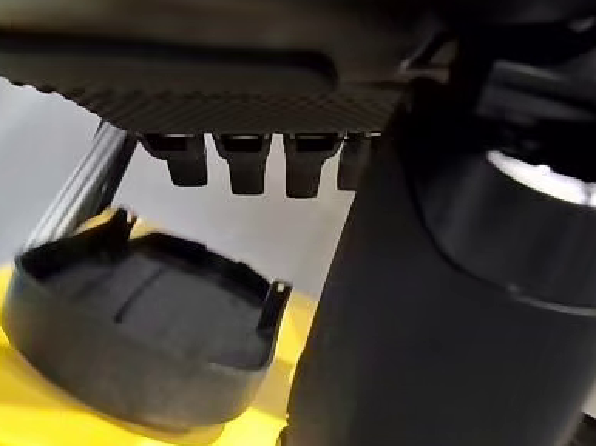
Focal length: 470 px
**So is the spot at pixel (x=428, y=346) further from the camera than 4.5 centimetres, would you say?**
Yes

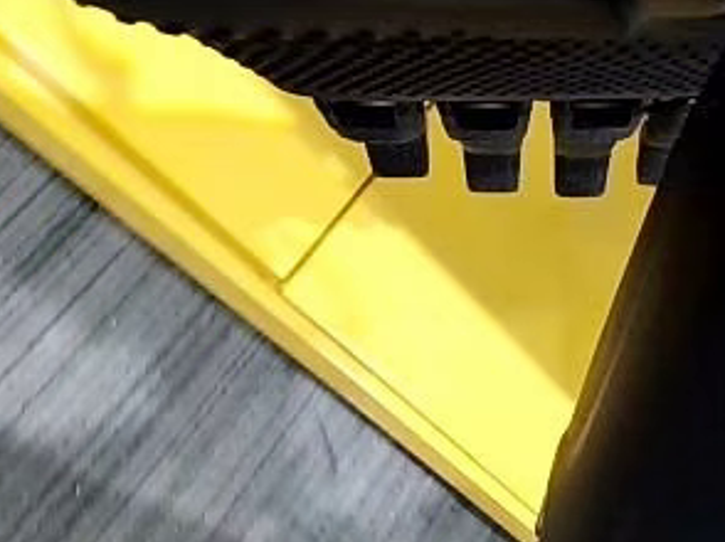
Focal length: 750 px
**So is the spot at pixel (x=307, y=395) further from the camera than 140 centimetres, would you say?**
No

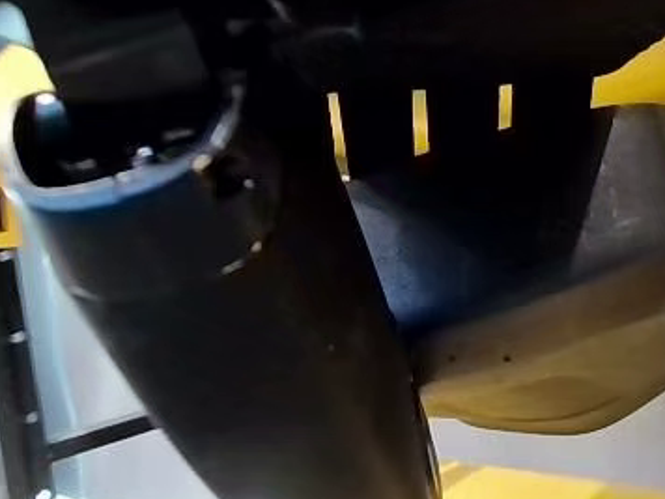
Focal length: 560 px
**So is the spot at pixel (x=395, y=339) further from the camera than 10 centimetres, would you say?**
No

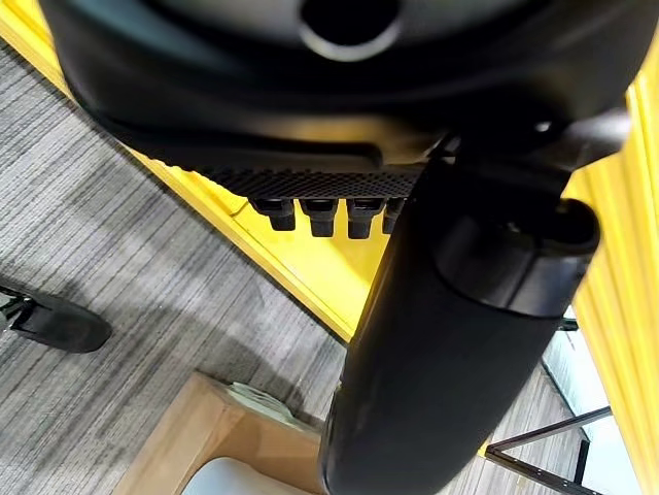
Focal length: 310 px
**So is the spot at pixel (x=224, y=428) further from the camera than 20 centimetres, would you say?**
Yes

